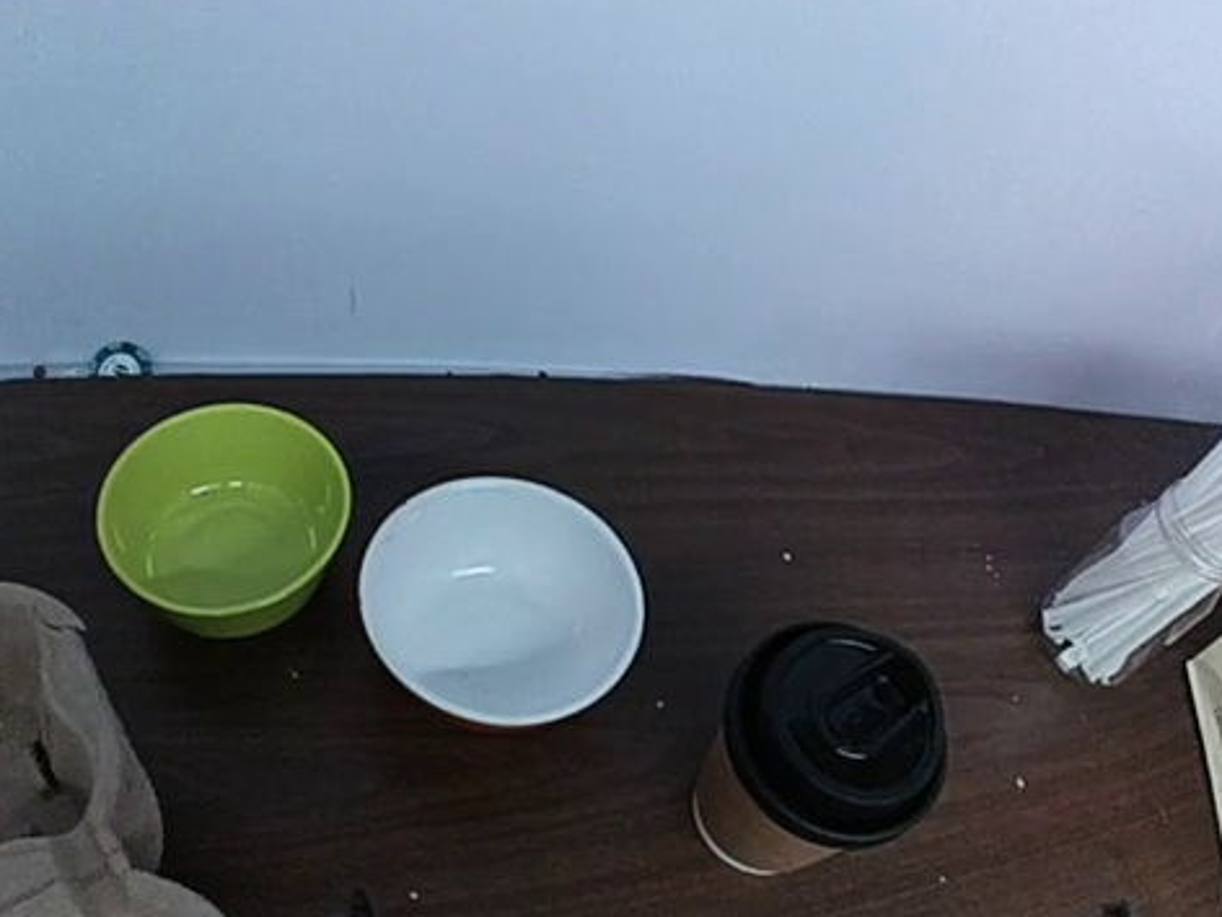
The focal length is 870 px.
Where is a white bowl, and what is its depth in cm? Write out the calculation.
Location: (503, 599)
Edges: (361, 602), (643, 602)
Apparent span = 643 − 361 = 282 px
True span ≈ 11.6 cm
Distance from the camera = focal length × true span / apparent span = 870 × 11.6 / 282 = 35.8 cm
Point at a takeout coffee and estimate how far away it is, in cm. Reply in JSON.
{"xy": [827, 760], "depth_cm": 29.1}
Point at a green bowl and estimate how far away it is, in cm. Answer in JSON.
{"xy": [226, 501], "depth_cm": 36.3}
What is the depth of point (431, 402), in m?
0.463
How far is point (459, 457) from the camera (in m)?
0.447
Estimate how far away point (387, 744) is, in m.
0.343
